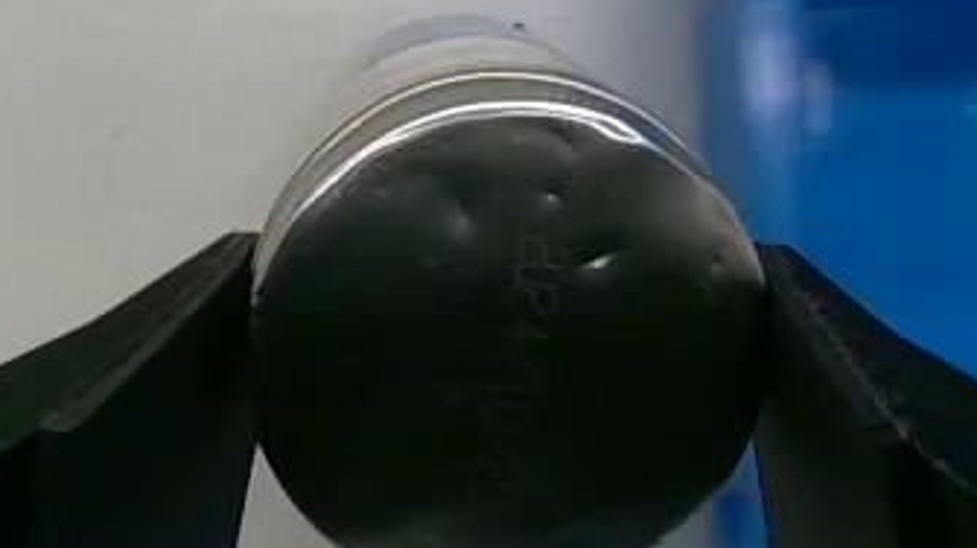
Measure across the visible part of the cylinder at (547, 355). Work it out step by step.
Actual size ≈ 5.8 cm
Endpoints: (280, 202), (733, 462)
Size in pixels = √((733 − 280)² + (462 − 202)²) = 522 px
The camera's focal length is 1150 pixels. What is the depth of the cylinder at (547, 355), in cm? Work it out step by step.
Depth = focal length × actual size ÷ size in pixels = 1150 × 5.8 ÷ 522 = 12.8 cm
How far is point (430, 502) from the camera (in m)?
0.124
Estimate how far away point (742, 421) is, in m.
0.128
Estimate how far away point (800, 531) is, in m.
0.112
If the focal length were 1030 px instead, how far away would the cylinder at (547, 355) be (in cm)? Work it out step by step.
Depth = focal length × actual size ÷ size in pixels = 1030 × 5.8 ÷ 522 = 11.4 cm
